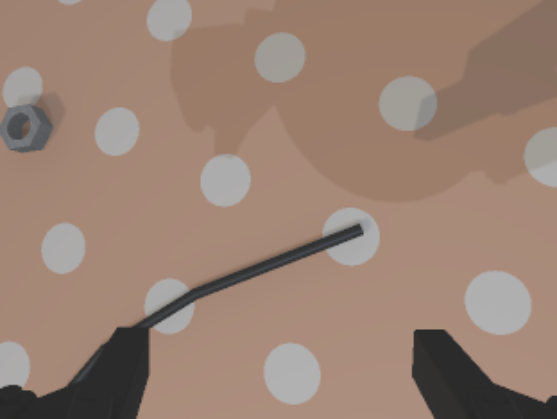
The point at (364,418) is how far from the nut @ (17,122)? I need it in cm. No need to be exact. Just the number.
Answer:
19
is the point at (550,63) nearer to camera compared to the nut @ (17,122)
Return a boolean.
Answer:
true
Depth of the point at (364,418) from the viewer? I need it in cm. No need to be exact. Just the number.
Answer:
24
